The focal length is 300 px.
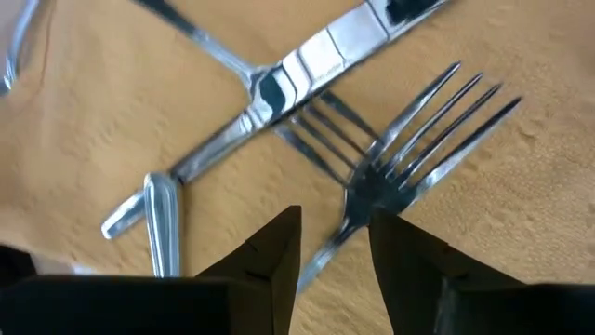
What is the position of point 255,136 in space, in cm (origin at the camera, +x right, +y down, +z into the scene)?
(-2.1, -1.6, 14.1)

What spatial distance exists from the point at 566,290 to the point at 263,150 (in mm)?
118

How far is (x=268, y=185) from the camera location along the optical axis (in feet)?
0.46

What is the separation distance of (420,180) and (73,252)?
192mm

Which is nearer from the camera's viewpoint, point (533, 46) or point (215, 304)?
point (215, 304)

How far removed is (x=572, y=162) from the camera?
0.10 m

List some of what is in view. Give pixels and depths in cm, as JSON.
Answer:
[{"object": "fork", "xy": [408, 144], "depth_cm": 12.1}, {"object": "knife", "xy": [307, 69], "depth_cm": 12.9}]

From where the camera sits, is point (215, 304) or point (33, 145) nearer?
point (215, 304)

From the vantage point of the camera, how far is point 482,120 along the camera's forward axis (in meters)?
0.11

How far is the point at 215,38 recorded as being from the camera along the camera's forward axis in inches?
5.66

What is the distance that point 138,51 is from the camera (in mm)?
158

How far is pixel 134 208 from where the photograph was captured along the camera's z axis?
0.16 meters

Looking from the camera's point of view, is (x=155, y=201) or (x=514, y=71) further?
(x=155, y=201)

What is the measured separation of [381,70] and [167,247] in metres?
0.13

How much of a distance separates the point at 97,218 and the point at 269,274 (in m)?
0.15

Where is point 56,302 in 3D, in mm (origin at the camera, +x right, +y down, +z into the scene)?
(-30, 16, 36)

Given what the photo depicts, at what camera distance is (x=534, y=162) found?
10.8cm

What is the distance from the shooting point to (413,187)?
0.398 ft
